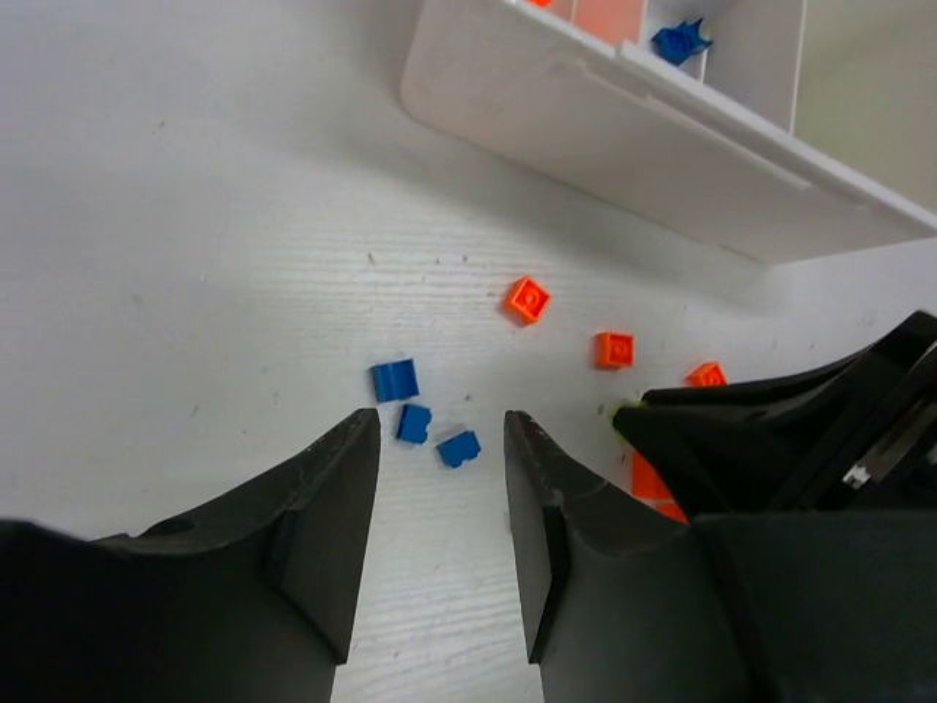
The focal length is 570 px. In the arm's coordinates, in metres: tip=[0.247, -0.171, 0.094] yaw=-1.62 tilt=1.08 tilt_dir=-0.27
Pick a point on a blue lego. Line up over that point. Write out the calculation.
Blue lego: at (415, 418)
Going straight down, the gripper lands at: (370, 431)
Offset right in the image ~ 0.017 m
Offset up in the image ~ 0.005 m
Image right, in the arm's axes = (cos(yaw), sin(yaw)) = (cos(-1.62), sin(-1.62)) = (-0.049, -0.999)
Image up, in the arm's axes = (-sin(yaw), cos(yaw)) = (0.999, -0.049)
Move = offset right * image right + offset up * image up = 0.017 * (-0.049, -0.999) + 0.005 * (0.999, -0.049) = (0.004, -0.017) m
Target = tip + move = (0.247, -0.171) + (0.004, -0.017) = (0.251, -0.188) m
Length of the move = sqrt(0.004**2 + (-0.017)**2) = 0.017 m
Lined up already (within 0.02 m)? 0.017 < 0.02, so yes
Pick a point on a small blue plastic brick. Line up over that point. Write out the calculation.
Small blue plastic brick: at (463, 447)
Going straight down, the gripper lands at: (370, 431)
Offset right in the image ~ 0.038 m
Offset up in the image ~ -0.007 m
Image right, in the arm's axes = (cos(yaw), sin(yaw)) = (cos(-1.62), sin(-1.62)) = (-0.049, -0.999)
Image up, in the arm's axes = (-sin(yaw), cos(yaw)) = (0.999, -0.049)
Move = offset right * image right + offset up * image up = 0.038 * (-0.049, -0.999) + (-0.007) * (0.999, -0.049) = (-0.009, -0.038) m
Target = tip + move = (0.247, -0.171) + (-0.009, -0.038) = (0.238, -0.209) m
Length of the move = sqrt((-0.009)**2 + (-0.038)**2) = 0.039 m
Lined up already (within 0.02 m)? 0.039 >= 0.02, so no
